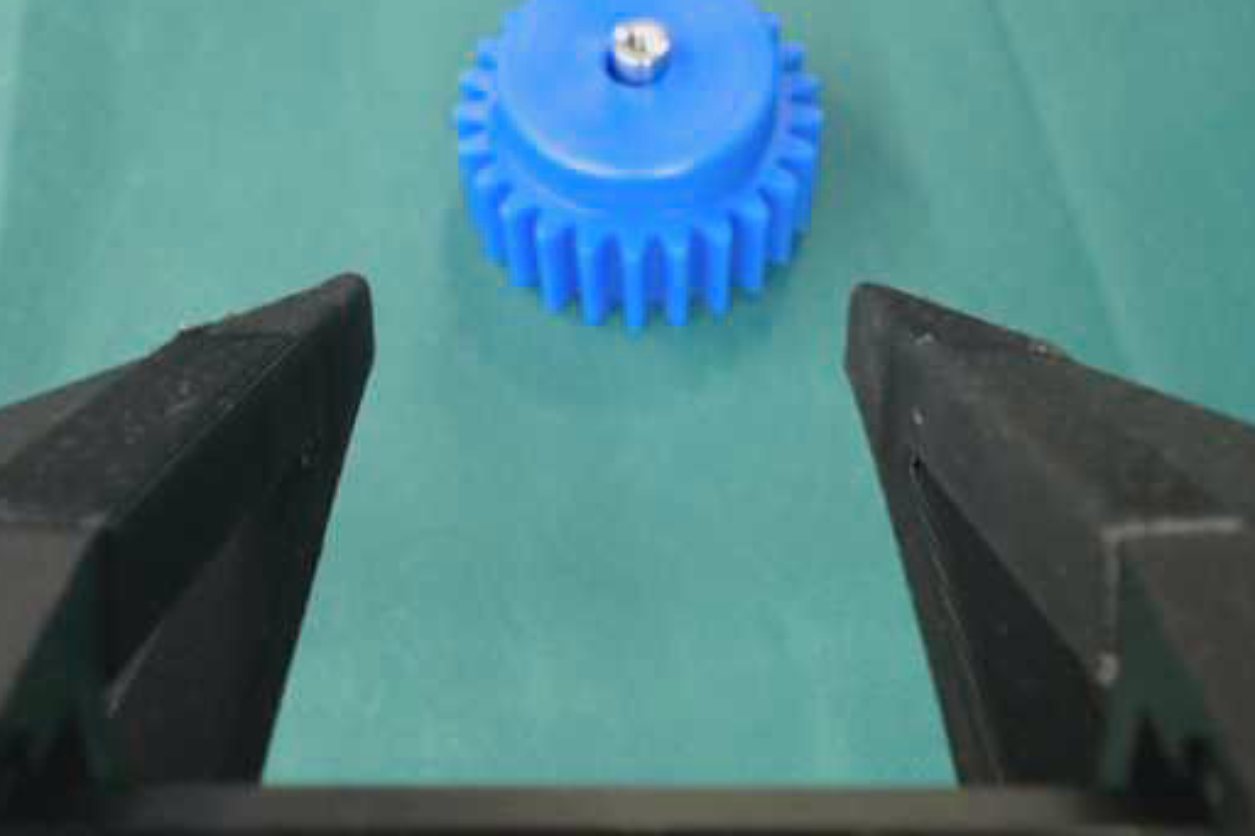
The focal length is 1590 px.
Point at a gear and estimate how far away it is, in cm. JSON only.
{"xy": [638, 143], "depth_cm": 31.9}
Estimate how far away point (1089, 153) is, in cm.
36.9
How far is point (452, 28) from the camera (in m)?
0.394
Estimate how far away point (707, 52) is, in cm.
33.1
